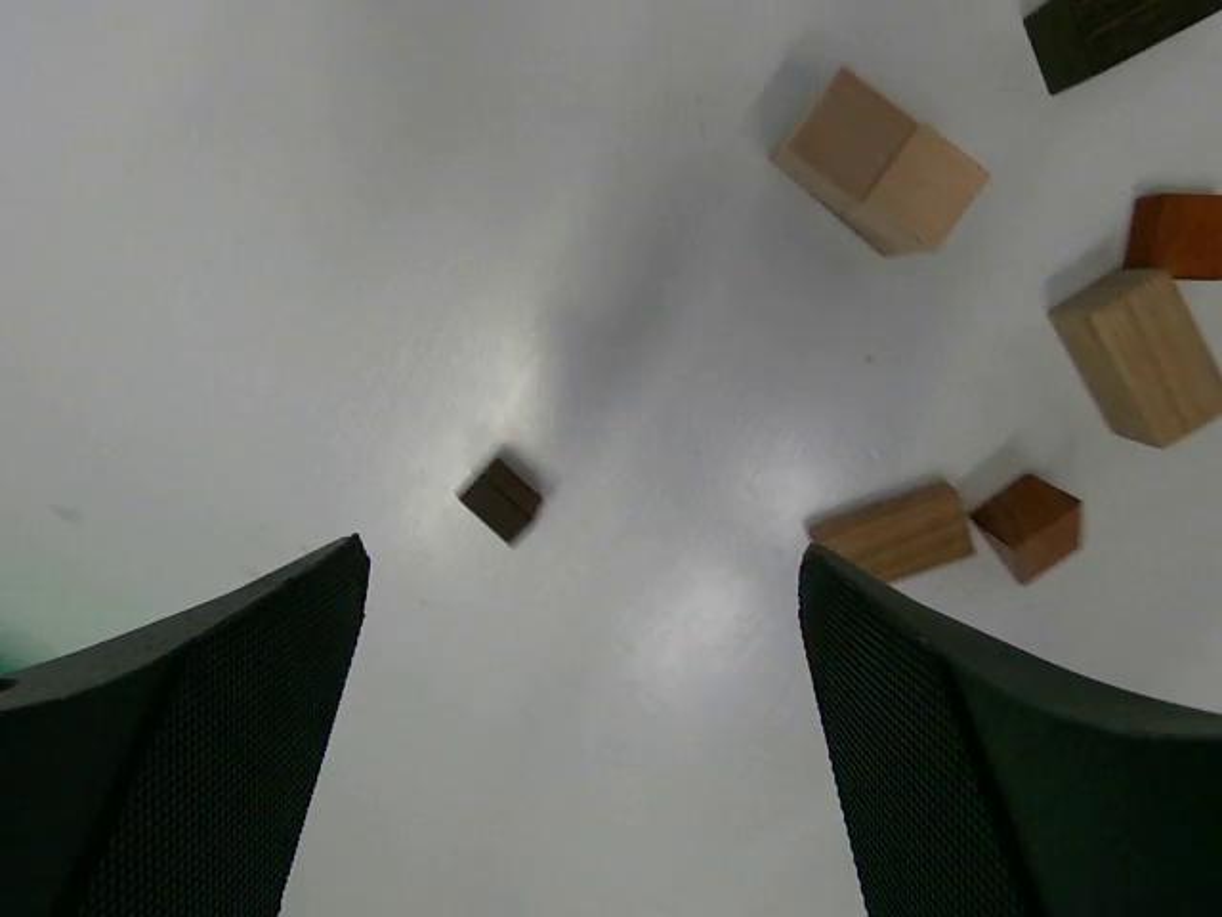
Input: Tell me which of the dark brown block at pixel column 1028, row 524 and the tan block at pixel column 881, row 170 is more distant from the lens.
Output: The dark brown block.
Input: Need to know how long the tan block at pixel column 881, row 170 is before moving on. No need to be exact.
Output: Roughly 6 centimetres.
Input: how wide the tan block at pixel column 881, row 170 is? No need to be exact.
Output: Roughly 4 centimetres.
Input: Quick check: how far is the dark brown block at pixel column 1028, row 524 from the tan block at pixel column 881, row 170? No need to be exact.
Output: Roughly 14 centimetres.
